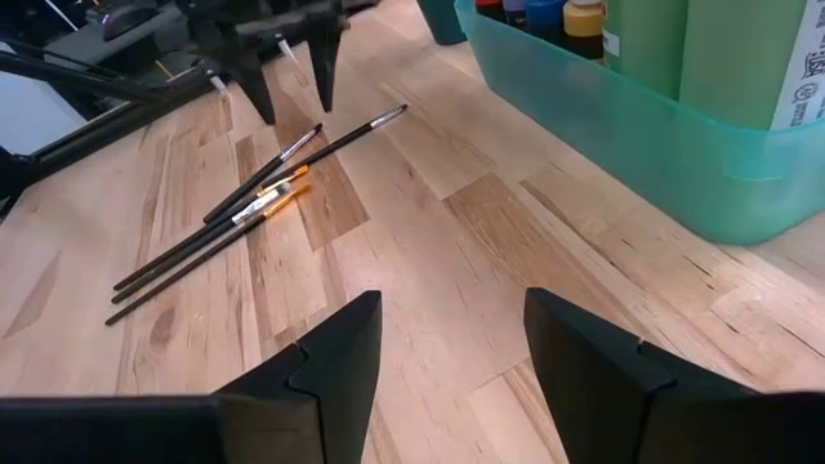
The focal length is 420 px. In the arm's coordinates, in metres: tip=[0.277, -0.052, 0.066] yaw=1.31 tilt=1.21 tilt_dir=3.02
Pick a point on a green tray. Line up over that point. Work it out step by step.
Green tray: pixel (731, 178)
Spot straight below the gripper: (523, 422)
Error right in the picture ~ 0.096 m
Error up in the picture ~ 0.057 m
Picture right, in the arm's axes = (cos(yaw), sin(yaw)) = (cos(1.31), sin(1.31)) = (0.258, 0.966)
Picture up, in the arm's axes = (-sin(yaw), cos(yaw)) = (-0.966, 0.258)
Move = error right * picture right + error up * picture up = 0.096 * (0.258, 0.966) + 0.057 * (-0.966, 0.258) = (-0.030, 0.107) m
Target = tip + move = (0.277, -0.052) + (-0.030, 0.107) = (0.247, 0.055) m
Distance to move = sqrt((-0.030)**2 + 0.107**2) = 0.111 m
Lined up already (within 0.02 m)? 0.111 >= 0.02, so no
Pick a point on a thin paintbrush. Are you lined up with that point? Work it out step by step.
Thin paintbrush: pixel (255, 221)
Spot straight below the gripper: (523, 422)
Error right in the picture ~ -0.170 m
Error up in the picture ~ 0.172 m
Picture right, in the arm's axes = (cos(yaw), sin(yaw)) = (cos(1.31), sin(1.31)) = (0.258, 0.966)
Picture up, in the arm's axes = (-sin(yaw), cos(yaw)) = (-0.966, 0.258)
Move = error right * picture right + error up * picture up = -0.170 * (0.258, 0.966) + 0.172 * (-0.966, 0.258) = (-0.210, -0.120) m
Target = tip + move = (0.277, -0.052) + (-0.210, -0.120) = (0.067, -0.172) m
Distance to move = sqrt((-0.210)**2 + (-0.120)**2) = 0.242 m
Lined up (within 0.02 m)? 0.242 >= 0.02, so no
